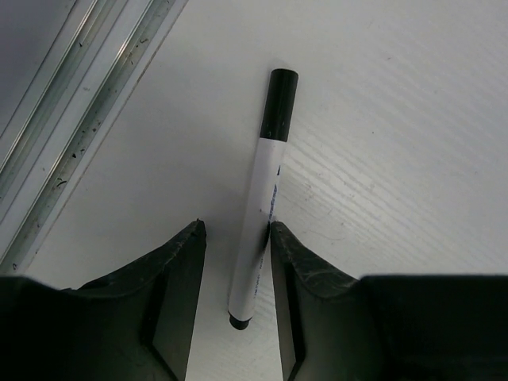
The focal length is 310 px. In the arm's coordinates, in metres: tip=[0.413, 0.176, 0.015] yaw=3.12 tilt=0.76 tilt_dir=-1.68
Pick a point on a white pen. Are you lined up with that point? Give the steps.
White pen: at (263, 190)
Where the gripper would land, going straight down: (236, 227)
Error right in the picture ≈ 0.013 m
Error up in the picture ≈ 0.018 m
Picture right, in the arm's axes = (cos(yaw), sin(yaw)) = (cos(3.12), sin(3.12)) = (-1.000, 0.022)
Picture up, in the arm's axes = (-sin(yaw), cos(yaw)) = (-0.022, -1.000)
Move = error right · picture right + error up · picture up = 0.013 · (-1.000, 0.022) + 0.018 · (-0.022, -1.000) = (-0.013, -0.018) m
Target = tip + move = (0.413, 0.176) + (-0.013, -0.018) = (0.400, 0.158) m
Length of the move = √((-0.013)² + (-0.018)²) = 0.022 m
Lined up (within 0.02 m)? 0.022 ≥ 0.02, so no
